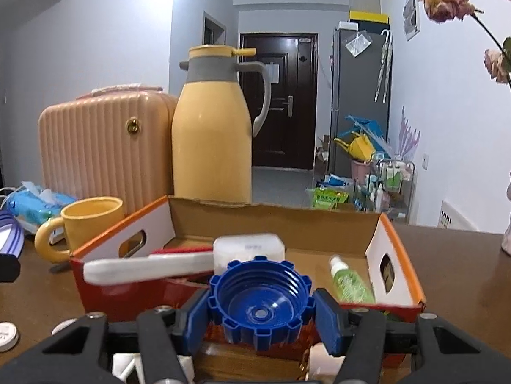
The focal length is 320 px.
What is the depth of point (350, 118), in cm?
252.7
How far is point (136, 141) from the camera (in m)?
0.492
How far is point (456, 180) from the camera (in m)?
1.229
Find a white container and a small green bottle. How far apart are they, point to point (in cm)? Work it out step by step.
White container: pixel (232, 247), depth ≈ 28.2 cm
Small green bottle: pixel (351, 289), depth ≈ 31.3 cm
Difference across the image ≈ 12.9 cm
Depth difference = 31.3 - 28.2 = 3.1 cm
Straight-line distance = √(difference across the image² + depth difference²) = √(12.9² + 3.1²) = 13.3 cm
